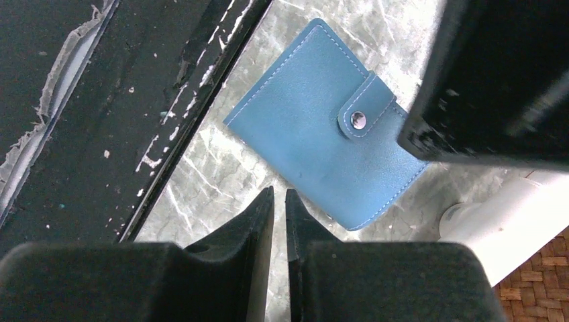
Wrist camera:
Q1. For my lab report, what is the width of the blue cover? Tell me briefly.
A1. Somewhere near 103 millimetres.

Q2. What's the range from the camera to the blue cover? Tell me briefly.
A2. It's about 163 millimetres away.

